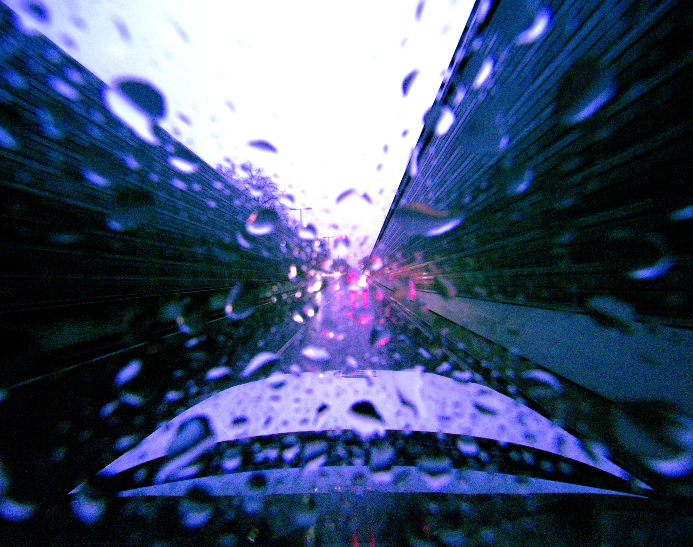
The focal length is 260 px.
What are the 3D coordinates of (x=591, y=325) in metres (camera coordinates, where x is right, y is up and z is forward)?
(2.62, -0.58, 2.83)

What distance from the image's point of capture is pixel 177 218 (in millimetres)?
8411

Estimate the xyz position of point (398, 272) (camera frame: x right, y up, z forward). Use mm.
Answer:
(3017, -61, 16474)

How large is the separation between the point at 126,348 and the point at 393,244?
1539 cm

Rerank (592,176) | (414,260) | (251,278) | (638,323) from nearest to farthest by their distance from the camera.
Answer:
(638,323)
(592,176)
(414,260)
(251,278)

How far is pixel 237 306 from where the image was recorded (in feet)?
38.6

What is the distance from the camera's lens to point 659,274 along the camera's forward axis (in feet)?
7.19

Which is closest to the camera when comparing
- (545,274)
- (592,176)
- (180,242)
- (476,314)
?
(592,176)

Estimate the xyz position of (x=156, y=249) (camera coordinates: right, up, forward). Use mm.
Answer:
(-5642, 640, 7485)

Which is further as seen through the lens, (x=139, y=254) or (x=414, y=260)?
(x=414, y=260)

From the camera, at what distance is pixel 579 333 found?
9.62 feet

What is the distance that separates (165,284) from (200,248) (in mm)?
2204

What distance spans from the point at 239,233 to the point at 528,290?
12292mm

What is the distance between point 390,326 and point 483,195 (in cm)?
409

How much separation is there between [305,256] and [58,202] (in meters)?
23.4

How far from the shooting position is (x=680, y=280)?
205cm

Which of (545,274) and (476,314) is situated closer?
(545,274)

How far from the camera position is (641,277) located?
2.33 meters

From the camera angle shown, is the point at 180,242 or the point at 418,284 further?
the point at 418,284

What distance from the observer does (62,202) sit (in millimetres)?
5147

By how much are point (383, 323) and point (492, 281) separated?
12.0 feet

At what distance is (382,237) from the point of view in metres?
26.2

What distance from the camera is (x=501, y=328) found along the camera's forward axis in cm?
463
